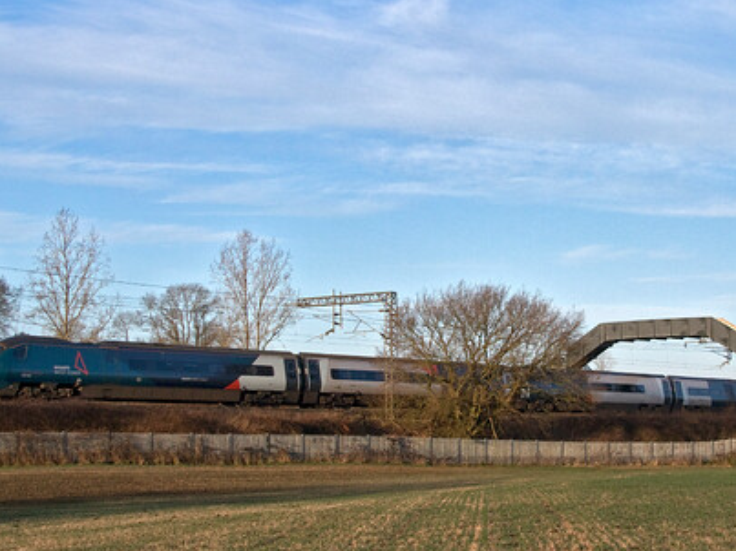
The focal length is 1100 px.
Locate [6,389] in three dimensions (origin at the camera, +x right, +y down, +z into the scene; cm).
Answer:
(-1586, 513, 5047)

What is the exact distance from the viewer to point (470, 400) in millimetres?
58432

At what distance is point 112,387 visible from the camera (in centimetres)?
5154

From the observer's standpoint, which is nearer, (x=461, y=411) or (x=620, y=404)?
(x=461, y=411)

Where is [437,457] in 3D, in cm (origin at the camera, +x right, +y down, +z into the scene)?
(353, 927, 5563)

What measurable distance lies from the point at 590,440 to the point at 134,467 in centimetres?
3048

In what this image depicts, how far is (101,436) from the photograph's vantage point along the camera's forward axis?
4603cm

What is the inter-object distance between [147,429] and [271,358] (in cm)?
815

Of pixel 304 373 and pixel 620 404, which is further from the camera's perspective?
pixel 620 404

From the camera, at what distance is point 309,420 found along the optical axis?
57.2 meters

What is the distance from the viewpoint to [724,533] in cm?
1860

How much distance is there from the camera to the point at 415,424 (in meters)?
58.1

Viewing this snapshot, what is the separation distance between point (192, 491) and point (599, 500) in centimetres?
1418

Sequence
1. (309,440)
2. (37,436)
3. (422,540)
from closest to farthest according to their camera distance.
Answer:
1. (422,540)
2. (37,436)
3. (309,440)

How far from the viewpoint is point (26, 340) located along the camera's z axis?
5049 cm

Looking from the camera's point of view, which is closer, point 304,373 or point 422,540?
point 422,540

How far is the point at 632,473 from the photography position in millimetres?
48554

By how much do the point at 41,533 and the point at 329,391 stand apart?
126 feet

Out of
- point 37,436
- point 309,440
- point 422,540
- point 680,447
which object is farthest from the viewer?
point 680,447

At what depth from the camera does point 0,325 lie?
6794cm

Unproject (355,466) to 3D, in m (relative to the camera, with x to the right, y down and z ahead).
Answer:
(-0.59, 9.03, 51.94)

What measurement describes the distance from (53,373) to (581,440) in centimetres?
3119

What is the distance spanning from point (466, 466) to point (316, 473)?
12200 mm
